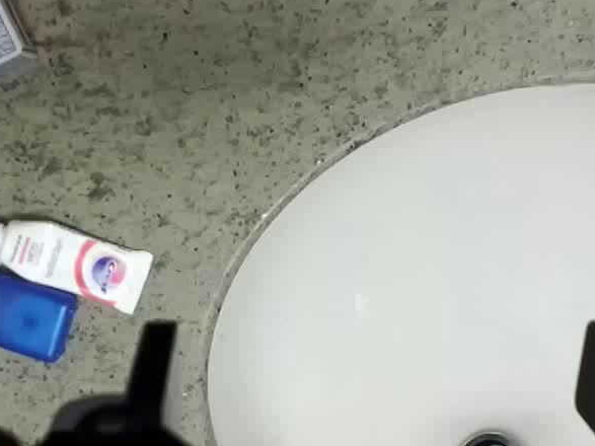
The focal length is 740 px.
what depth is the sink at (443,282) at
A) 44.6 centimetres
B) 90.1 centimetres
A) 44.6 centimetres
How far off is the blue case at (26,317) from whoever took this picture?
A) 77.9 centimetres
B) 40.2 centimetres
B) 40.2 centimetres
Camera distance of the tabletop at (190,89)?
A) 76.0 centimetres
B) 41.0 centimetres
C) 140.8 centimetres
B) 41.0 centimetres
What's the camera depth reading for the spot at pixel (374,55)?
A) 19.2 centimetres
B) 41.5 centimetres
B) 41.5 centimetres
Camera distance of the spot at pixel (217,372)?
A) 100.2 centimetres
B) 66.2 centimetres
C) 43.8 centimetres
C) 43.8 centimetres
